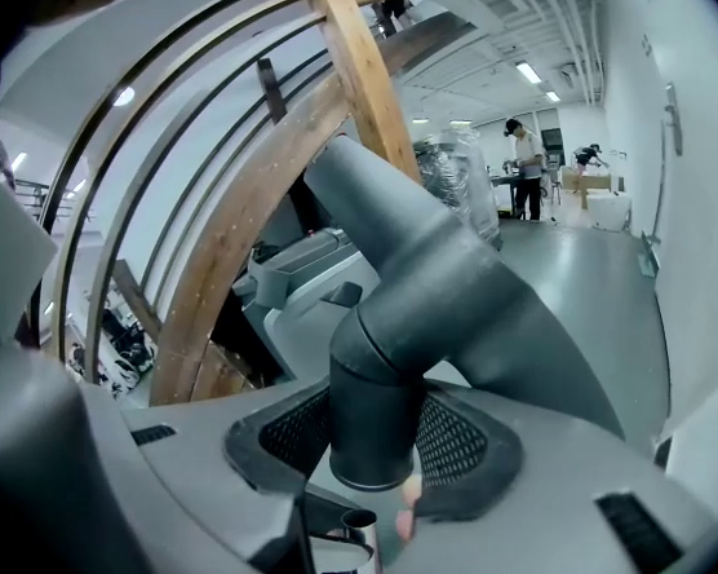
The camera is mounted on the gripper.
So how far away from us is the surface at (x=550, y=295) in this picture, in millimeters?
Its depth is about 876 mm.

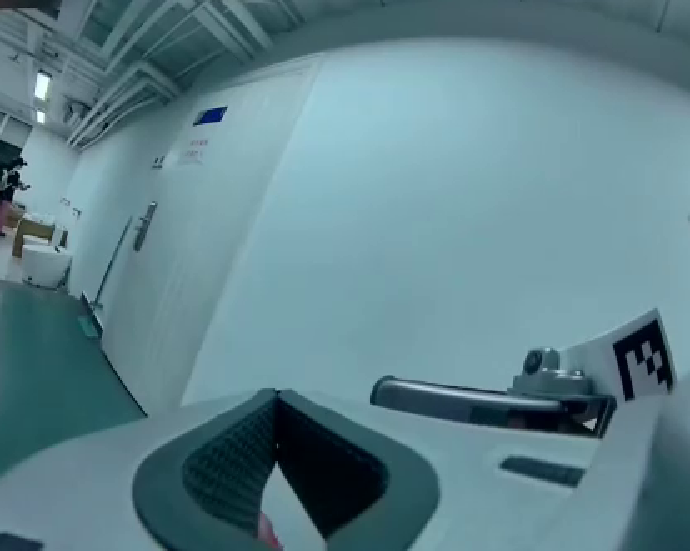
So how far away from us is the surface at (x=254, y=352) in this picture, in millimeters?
Its depth is about 827 mm.

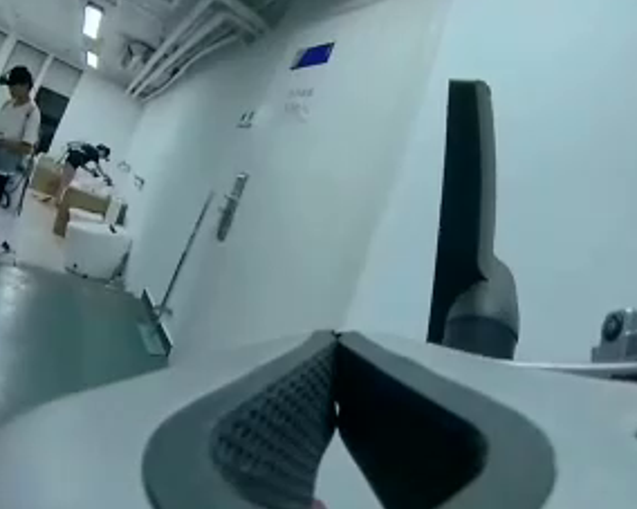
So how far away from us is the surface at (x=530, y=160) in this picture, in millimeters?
Its depth is about 660 mm.

